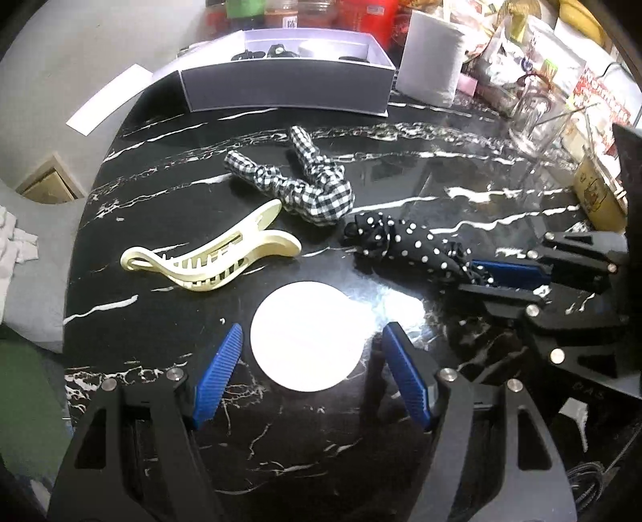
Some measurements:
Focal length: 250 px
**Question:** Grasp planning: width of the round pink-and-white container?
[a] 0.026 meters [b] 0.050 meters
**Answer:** [b] 0.050 meters

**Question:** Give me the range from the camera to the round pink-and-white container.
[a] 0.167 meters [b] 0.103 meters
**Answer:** [b] 0.103 meters

